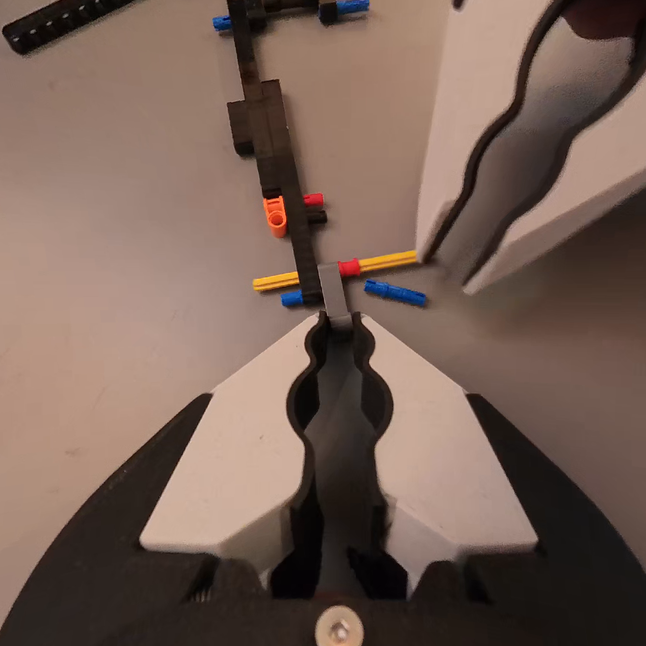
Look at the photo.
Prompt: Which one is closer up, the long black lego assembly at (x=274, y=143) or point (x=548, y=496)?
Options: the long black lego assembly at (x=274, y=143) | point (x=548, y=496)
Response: point (x=548, y=496)

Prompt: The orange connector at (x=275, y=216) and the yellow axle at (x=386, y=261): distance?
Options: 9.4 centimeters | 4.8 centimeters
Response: 4.8 centimeters

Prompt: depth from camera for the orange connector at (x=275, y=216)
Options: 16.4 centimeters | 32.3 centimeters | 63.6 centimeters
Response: 16.4 centimeters

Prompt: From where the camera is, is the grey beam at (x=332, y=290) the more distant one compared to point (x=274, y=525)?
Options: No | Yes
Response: Yes

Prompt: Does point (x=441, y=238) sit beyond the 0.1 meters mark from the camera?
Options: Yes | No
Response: Yes

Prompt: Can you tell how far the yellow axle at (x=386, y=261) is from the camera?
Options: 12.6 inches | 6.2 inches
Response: 6.2 inches

